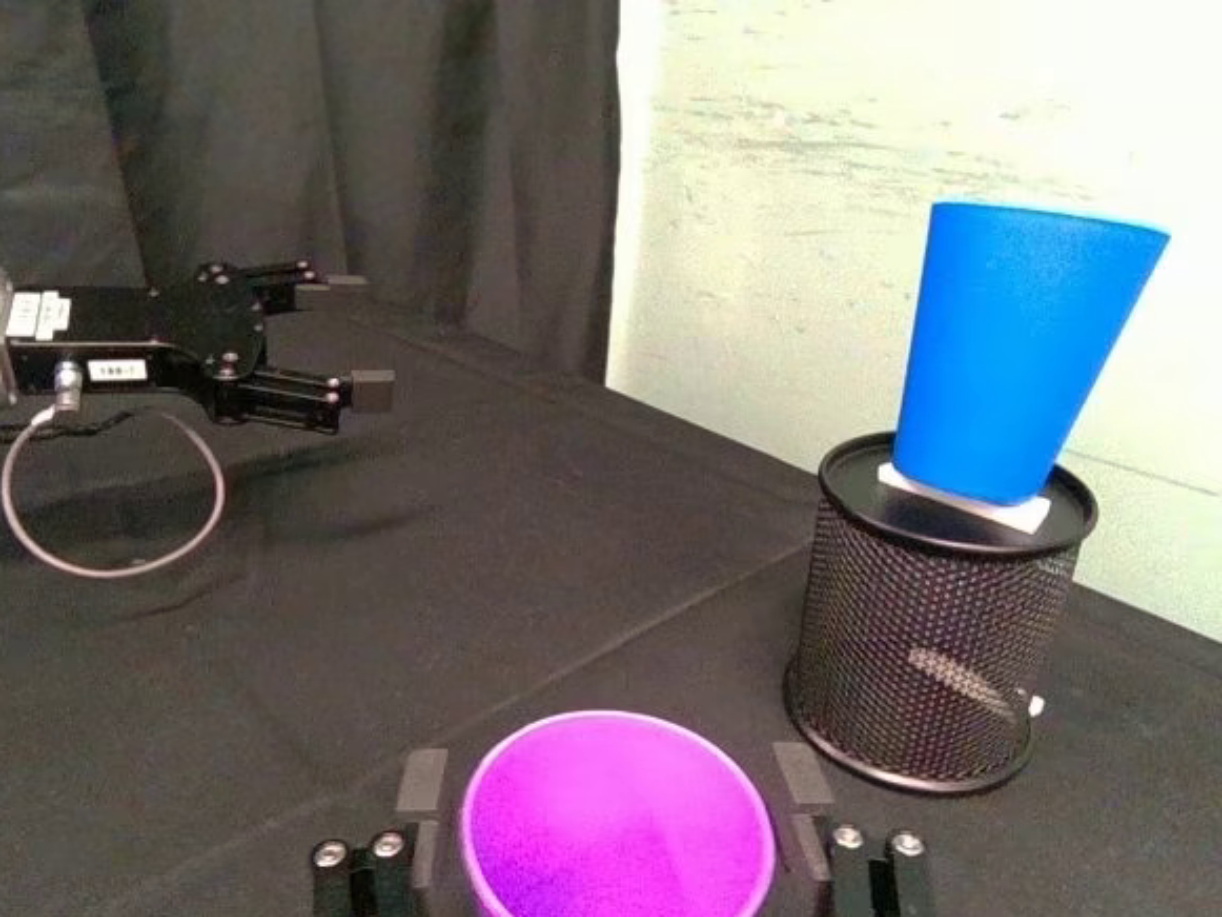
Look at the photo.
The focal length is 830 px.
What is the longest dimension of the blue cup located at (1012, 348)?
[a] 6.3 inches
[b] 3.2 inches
b
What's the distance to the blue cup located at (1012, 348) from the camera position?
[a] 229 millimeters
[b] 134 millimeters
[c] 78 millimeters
a
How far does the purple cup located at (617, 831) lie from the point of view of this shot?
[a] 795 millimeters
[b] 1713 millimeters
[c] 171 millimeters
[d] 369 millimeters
c
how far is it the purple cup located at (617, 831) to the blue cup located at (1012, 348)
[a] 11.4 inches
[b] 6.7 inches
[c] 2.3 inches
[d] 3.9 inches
b
